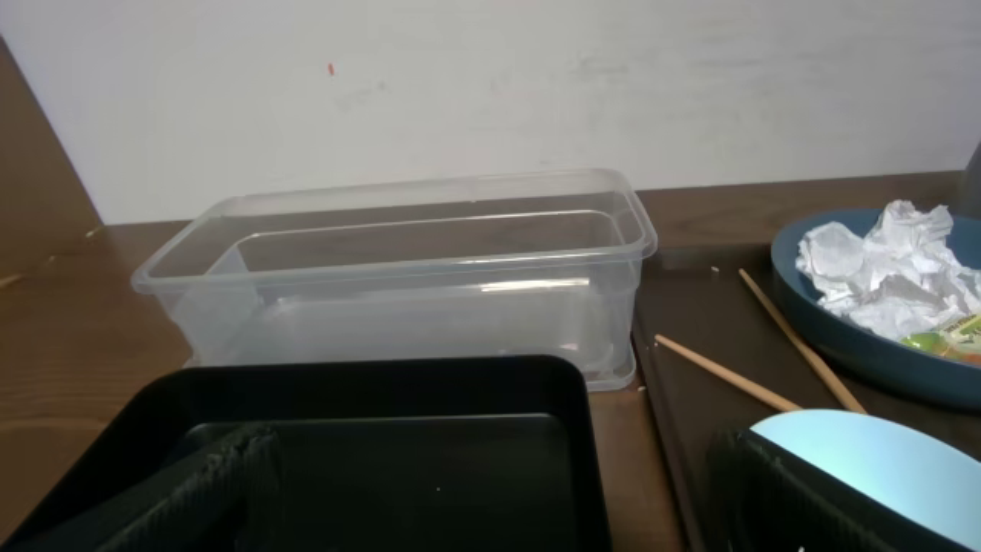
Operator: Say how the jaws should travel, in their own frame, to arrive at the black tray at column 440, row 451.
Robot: left: 0.031 m, down: 0.150 m and forward: 0.147 m
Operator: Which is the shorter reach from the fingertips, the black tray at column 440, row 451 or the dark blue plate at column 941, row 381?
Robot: the black tray
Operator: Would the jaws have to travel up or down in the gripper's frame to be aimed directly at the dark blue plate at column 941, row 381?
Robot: down
